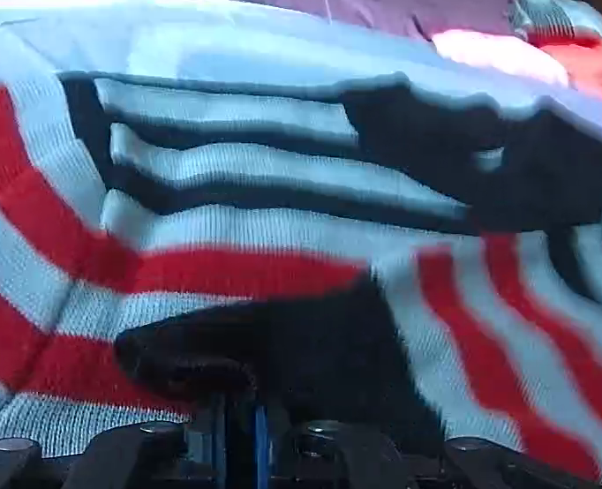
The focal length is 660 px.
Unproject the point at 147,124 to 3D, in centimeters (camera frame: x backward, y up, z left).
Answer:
(-25.7, 4.8, 6.0)

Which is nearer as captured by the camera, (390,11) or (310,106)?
(310,106)

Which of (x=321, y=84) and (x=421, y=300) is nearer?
(x=421, y=300)

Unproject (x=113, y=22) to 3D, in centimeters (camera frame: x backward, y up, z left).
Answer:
(-33.9, 12.2, 10.1)

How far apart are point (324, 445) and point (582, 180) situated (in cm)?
26.5

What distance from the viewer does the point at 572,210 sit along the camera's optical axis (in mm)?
292

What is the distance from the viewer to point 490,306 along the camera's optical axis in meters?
0.212

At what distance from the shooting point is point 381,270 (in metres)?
0.217

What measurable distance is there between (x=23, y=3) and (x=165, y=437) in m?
0.326

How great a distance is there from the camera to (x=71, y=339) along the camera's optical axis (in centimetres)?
16.6

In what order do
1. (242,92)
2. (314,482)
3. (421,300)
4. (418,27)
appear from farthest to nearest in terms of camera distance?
(418,27), (242,92), (421,300), (314,482)

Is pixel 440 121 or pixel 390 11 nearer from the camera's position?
pixel 440 121

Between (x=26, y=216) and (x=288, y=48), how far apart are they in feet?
0.672

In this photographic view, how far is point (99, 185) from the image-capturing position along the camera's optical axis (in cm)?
21.8

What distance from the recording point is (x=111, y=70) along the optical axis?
29.7cm

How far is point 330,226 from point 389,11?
1.097 meters

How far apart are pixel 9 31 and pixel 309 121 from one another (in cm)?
16.3

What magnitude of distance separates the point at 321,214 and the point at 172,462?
0.155 meters

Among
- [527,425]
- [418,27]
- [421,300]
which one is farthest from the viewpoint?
[418,27]

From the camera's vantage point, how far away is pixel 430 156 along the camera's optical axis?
0.296 meters

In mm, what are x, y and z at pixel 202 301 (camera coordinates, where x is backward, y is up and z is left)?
(-188, -16, 28)

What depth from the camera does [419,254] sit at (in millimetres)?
229

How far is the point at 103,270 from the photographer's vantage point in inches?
7.45
